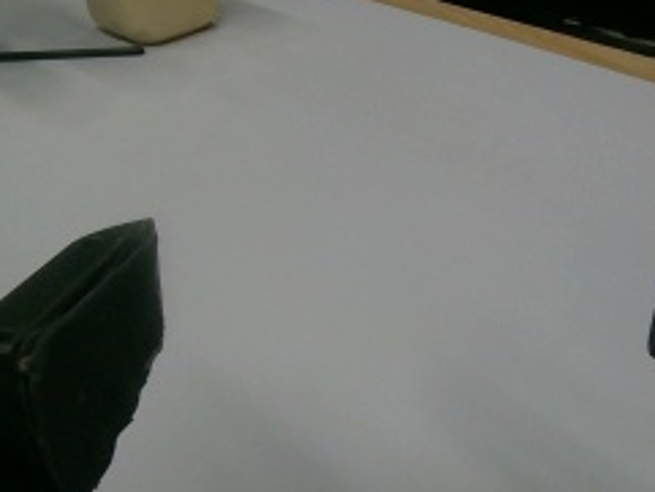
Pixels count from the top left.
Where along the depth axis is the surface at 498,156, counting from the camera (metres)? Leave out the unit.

0.323

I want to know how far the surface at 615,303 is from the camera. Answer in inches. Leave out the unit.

9.3

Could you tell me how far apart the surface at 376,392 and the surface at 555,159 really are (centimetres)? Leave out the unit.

18.5

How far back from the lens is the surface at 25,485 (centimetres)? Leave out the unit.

6.9

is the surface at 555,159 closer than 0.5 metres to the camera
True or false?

True

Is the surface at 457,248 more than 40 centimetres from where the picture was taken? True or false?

False

